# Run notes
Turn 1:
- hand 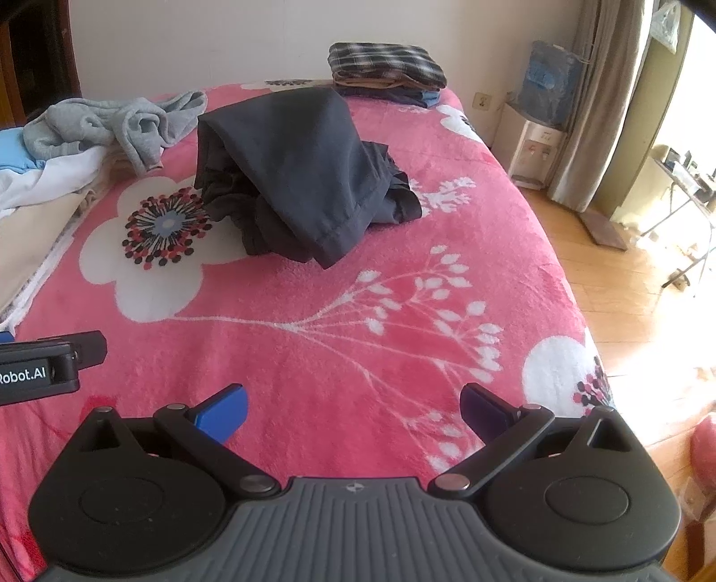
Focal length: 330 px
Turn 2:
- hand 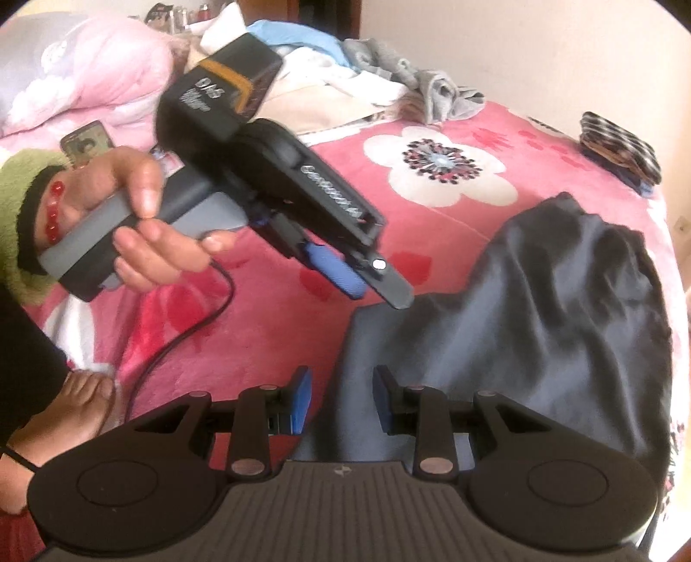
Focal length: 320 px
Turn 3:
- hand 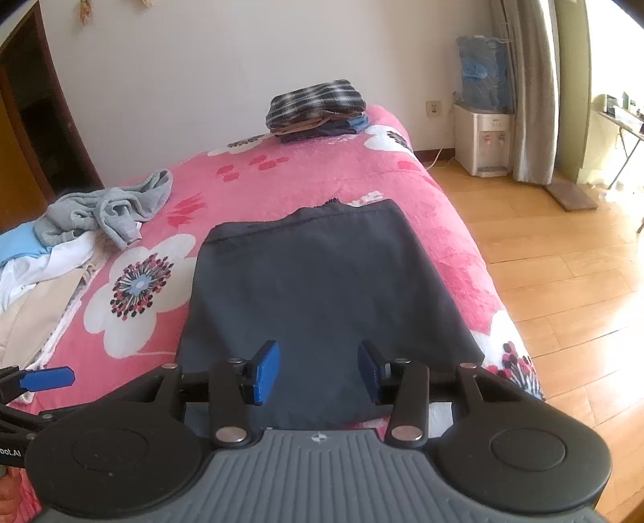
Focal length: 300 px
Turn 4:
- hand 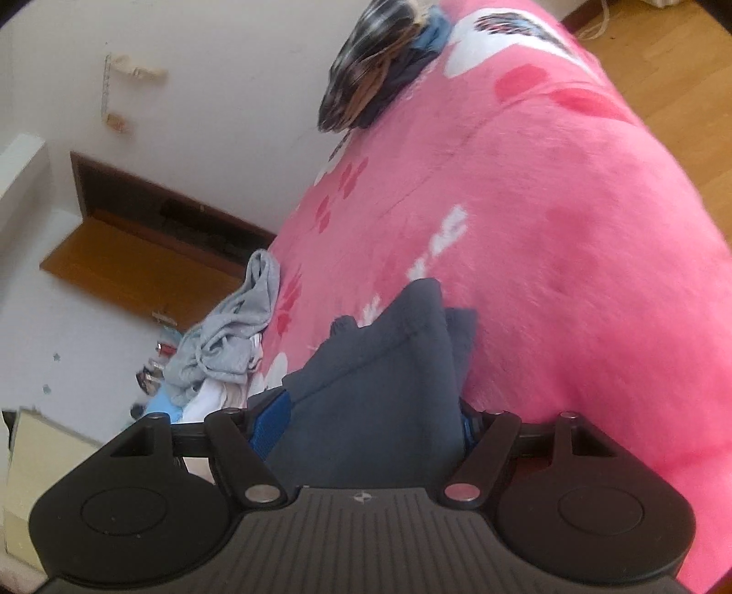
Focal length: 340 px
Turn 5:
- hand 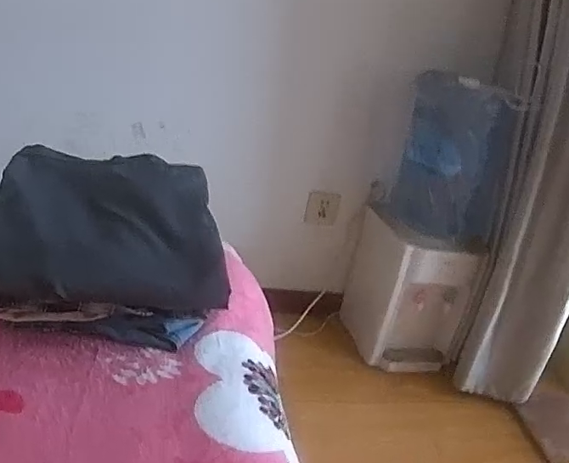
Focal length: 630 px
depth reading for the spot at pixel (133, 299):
23.8 in
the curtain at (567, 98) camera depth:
49.8 in
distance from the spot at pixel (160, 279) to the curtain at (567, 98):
41.1 in
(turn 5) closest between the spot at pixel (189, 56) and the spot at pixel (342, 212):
the spot at pixel (189, 56)
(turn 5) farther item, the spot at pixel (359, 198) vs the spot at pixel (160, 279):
the spot at pixel (359, 198)
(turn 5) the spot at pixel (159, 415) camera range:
21.9 in
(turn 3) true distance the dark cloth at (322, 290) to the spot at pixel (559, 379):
29.2 in
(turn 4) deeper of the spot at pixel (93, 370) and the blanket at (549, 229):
the spot at pixel (93, 370)
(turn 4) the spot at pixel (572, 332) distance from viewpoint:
4.0 in
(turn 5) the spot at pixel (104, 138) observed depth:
55.8 in
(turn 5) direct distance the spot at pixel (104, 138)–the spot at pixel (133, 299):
35.5 in
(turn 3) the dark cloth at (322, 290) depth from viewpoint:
10.8 in
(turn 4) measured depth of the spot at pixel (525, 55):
7.3 in
